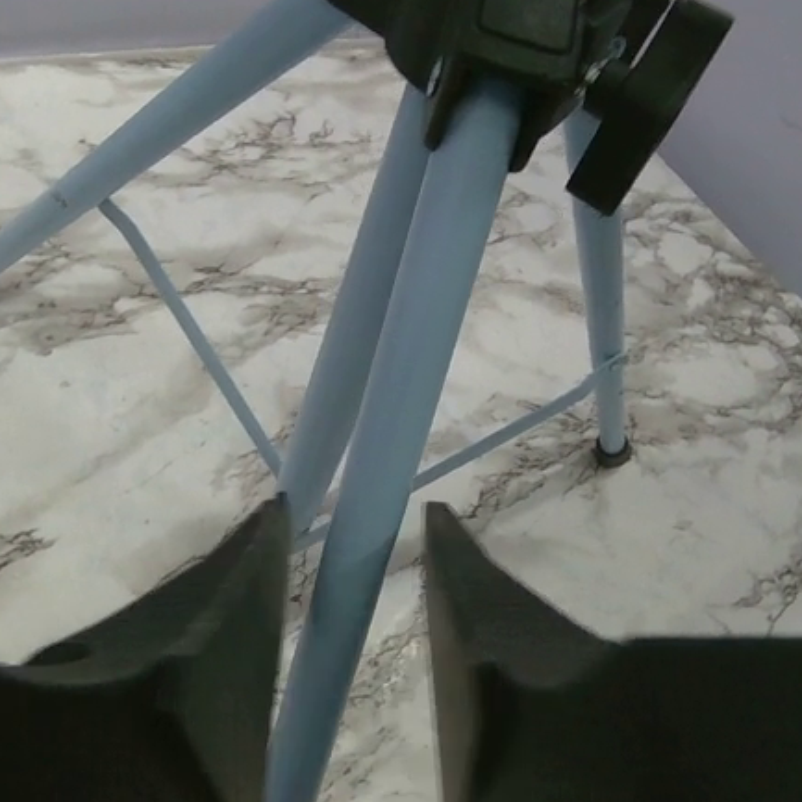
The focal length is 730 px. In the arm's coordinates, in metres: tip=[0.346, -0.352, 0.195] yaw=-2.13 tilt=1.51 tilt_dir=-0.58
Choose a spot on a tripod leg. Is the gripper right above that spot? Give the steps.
Tripod leg: at (467, 167)
Where the gripper would land: (356, 517)
Error right in the image ≈ -0.001 m
Error up in the image ≈ 0.028 m
Image right, in the arm's axes = (cos(yaw), sin(yaw)) = (cos(-2.13), sin(-2.13)) = (-0.531, -0.848)
Image up, in the arm's axes = (-sin(yaw), cos(yaw)) = (0.848, -0.531)
Move = error right * image right + error up * image up = -0.001 * (-0.531, -0.848) + 0.028 * (0.848, -0.531) = (0.024, -0.014) m
Target = tip + move = (0.346, -0.352) + (0.024, -0.014) = (0.370, -0.366) m
Distance to move = sqrt(0.024^2 + (-0.014)^2) = 0.028 m
Lined up (within 0.02 m)? 0.028 >= 0.02, so no
